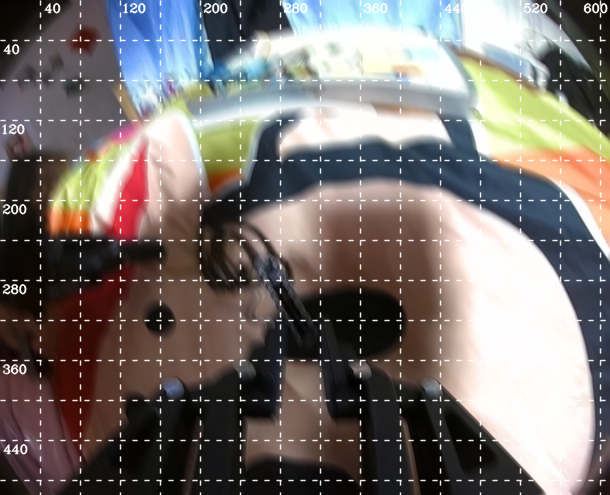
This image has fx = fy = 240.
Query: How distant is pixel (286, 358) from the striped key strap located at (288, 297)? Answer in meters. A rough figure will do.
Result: The segment joining the striped key strap located at (288, 297) and pixel (286, 358) has a length of 0.06 m.
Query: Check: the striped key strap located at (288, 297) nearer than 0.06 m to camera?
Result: No.
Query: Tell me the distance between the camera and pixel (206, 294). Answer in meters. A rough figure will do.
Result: The camera sees pixel (206, 294) at a depth of 0.19 m.
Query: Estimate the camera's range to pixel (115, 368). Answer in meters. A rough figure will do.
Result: From where the picture was taken, pixel (115, 368) is about 0.14 m away.
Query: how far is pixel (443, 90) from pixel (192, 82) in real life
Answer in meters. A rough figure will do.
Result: The straight-line distance between pixel (192, 82) and pixel (443, 90) is 0.31 m.
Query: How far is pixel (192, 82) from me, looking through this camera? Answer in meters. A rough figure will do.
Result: The distance between the camera and pixel (192, 82) comes out to 0.23 m.
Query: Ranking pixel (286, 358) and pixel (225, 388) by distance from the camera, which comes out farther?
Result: Between pixel (225, 388) and pixel (286, 358), the one that lies farther from the camera is pixel (286, 358).
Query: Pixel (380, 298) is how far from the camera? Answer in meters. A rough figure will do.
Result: Seen from the camera, pixel (380, 298) lies at a depth of 0.15 m.
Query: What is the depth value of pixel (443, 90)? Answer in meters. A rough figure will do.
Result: The camera is separated from pixel (443, 90) by 0.13 m.
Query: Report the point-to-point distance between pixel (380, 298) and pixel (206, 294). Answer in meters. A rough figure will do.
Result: The distance of pixel (380, 298) from pixel (206, 294) is about 0.14 m.
